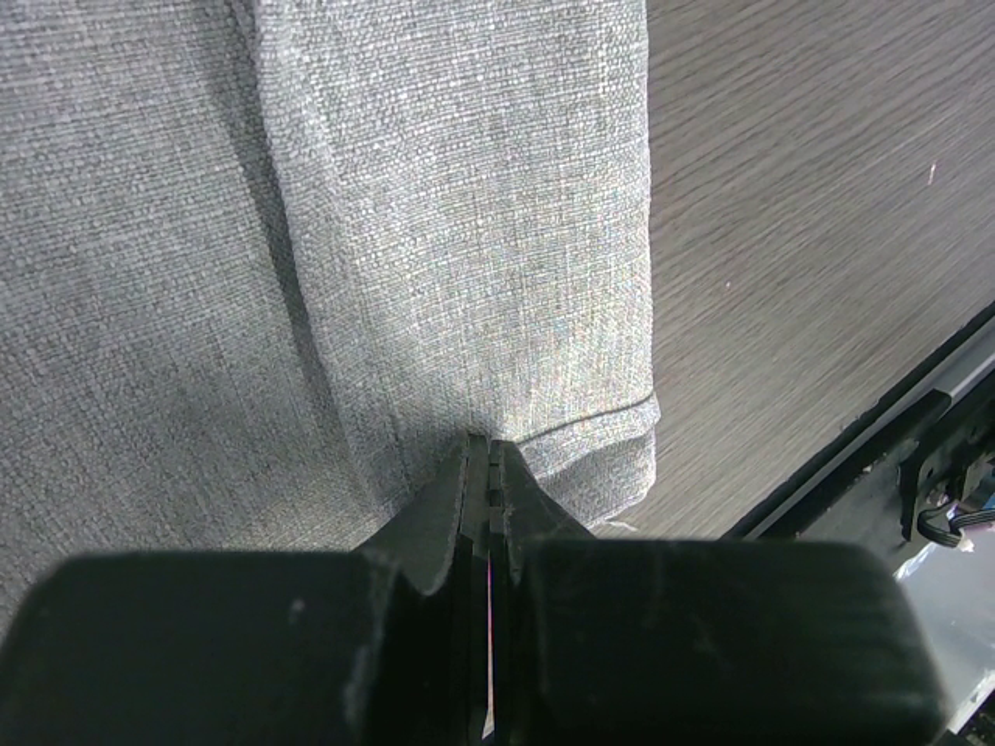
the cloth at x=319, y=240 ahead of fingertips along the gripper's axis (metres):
0.01
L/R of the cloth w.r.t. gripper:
left
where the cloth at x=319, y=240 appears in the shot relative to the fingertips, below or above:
above
